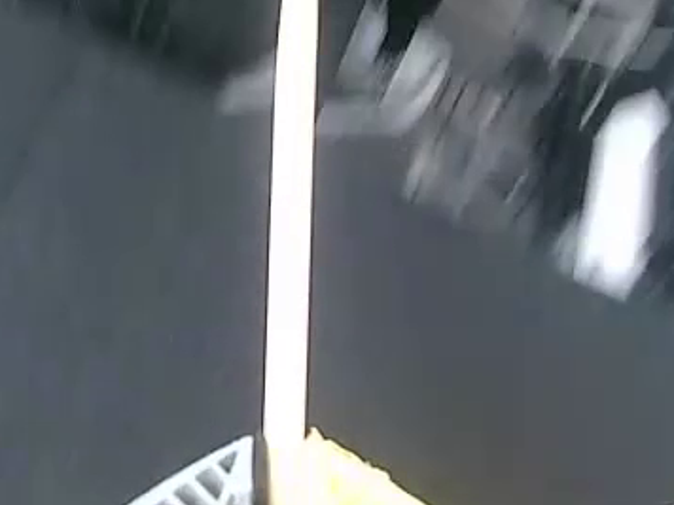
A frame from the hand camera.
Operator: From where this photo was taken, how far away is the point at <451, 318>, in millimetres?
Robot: approximately 407 millimetres
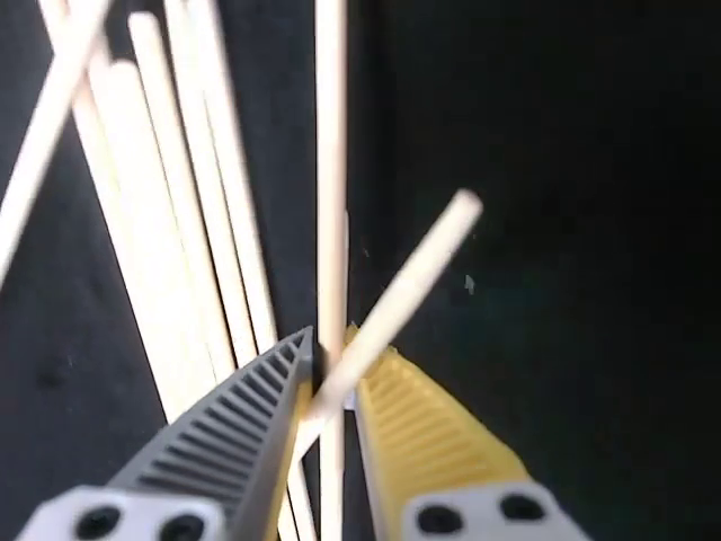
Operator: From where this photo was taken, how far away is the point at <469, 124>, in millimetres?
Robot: approximately 118 millimetres
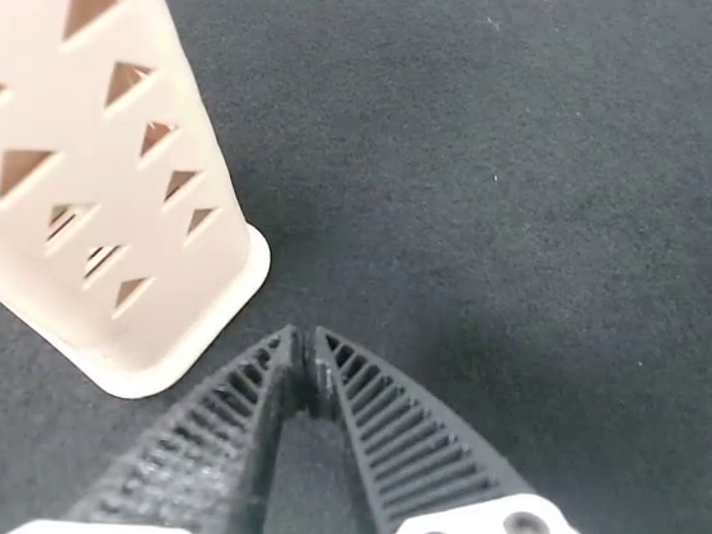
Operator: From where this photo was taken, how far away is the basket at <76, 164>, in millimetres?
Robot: approximately 112 millimetres
